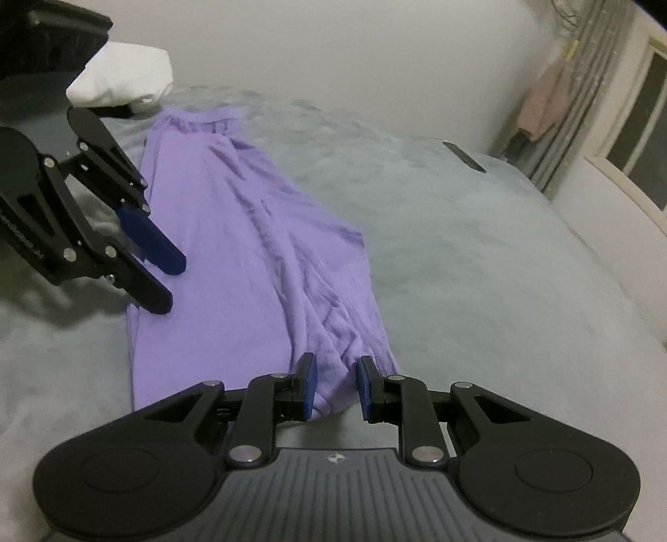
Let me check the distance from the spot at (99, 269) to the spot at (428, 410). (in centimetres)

15.5

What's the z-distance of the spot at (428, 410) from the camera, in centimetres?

8.1

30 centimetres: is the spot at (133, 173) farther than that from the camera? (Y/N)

N.

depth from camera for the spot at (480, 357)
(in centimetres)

22.8

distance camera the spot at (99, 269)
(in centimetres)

12.0

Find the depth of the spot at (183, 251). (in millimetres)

191

